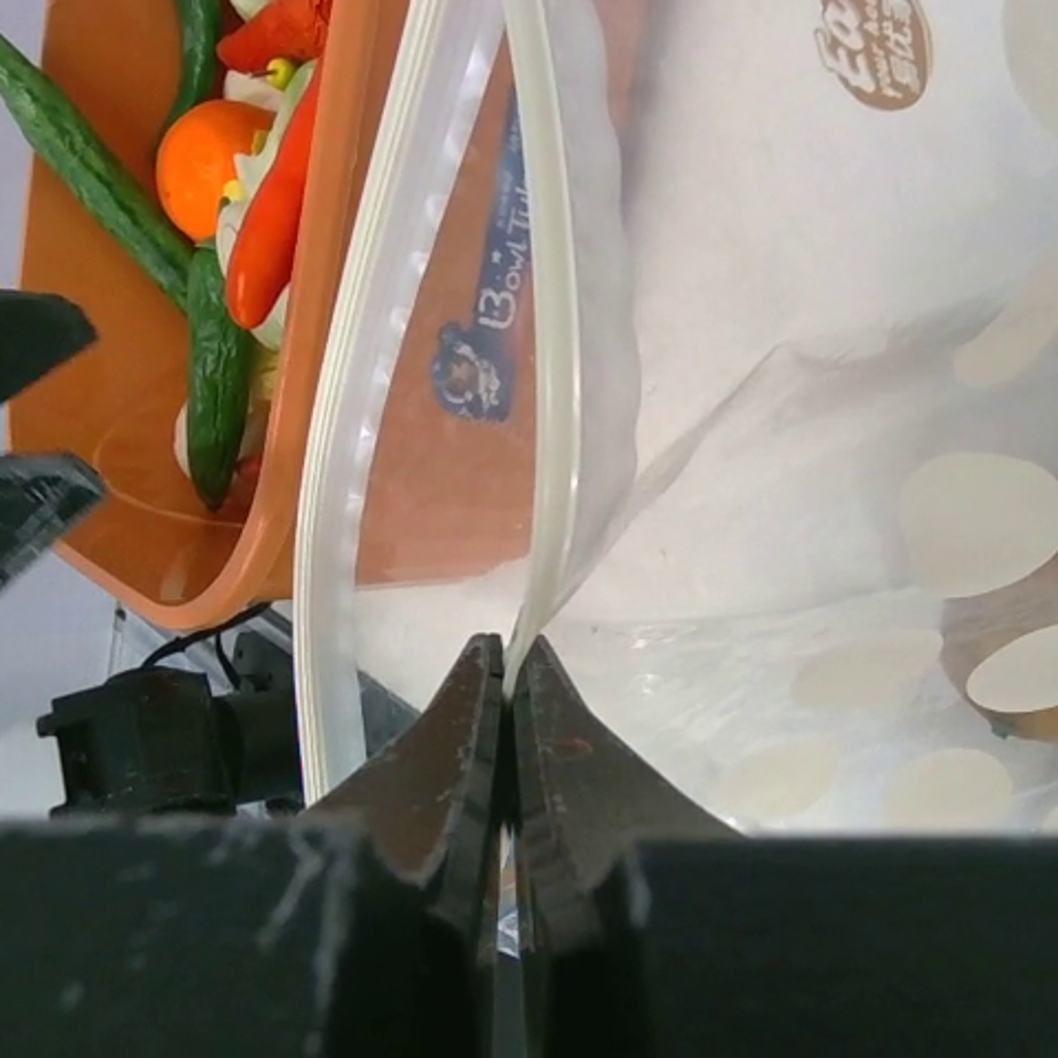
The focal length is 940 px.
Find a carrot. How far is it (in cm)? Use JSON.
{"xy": [258, 270], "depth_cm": 28.1}
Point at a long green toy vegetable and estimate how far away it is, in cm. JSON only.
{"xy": [51, 122], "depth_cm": 44.4}
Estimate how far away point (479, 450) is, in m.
0.376
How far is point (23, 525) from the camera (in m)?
0.194
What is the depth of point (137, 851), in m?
0.031
